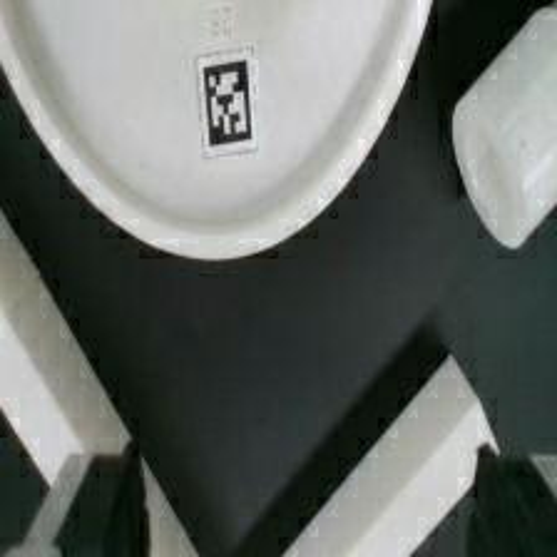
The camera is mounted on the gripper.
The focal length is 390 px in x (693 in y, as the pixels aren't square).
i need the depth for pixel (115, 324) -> 19.9 centimetres
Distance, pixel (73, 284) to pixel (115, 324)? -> 2.3 centimetres
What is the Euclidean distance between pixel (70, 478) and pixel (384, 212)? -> 15.7 centimetres
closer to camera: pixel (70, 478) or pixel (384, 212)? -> pixel (70, 478)
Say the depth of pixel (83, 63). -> 17.3 centimetres
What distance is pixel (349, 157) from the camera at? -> 17.2 centimetres
